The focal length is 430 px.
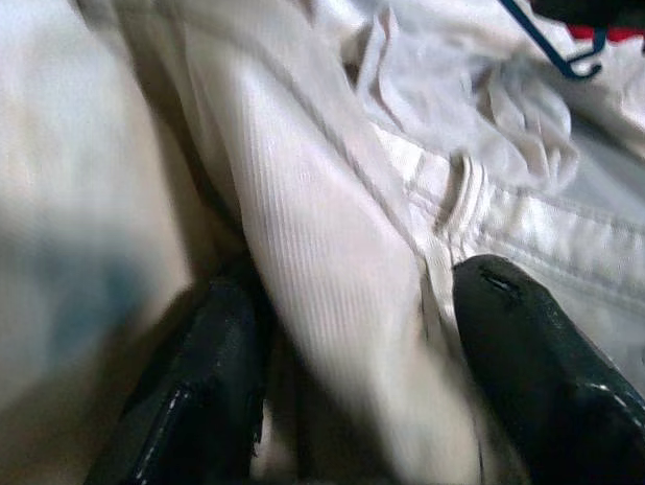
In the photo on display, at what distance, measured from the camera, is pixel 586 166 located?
0.993 ft

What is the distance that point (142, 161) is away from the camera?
86 mm

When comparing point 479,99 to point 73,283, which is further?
point 479,99

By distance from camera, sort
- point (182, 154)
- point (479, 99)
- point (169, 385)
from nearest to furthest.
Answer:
point (169, 385), point (182, 154), point (479, 99)

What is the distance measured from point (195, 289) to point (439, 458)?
5.3 centimetres

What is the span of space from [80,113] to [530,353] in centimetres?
9.2

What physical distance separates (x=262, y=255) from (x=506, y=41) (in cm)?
39.8

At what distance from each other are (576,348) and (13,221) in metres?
0.092

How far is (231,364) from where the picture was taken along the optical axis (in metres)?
0.064

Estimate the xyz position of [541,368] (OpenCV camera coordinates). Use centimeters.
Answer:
(3.4, 2.0, 6.5)

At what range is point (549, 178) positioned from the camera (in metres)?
0.267

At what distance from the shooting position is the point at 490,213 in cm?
13.4

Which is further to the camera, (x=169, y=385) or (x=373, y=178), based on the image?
(x=373, y=178)

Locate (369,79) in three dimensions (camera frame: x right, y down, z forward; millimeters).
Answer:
(29, -98, 253)

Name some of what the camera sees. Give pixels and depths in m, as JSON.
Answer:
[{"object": "trousers", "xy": [336, 229], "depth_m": 0.075}]

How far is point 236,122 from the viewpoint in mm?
75

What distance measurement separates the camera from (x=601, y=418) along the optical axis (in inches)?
2.24

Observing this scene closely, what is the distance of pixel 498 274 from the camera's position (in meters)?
0.084
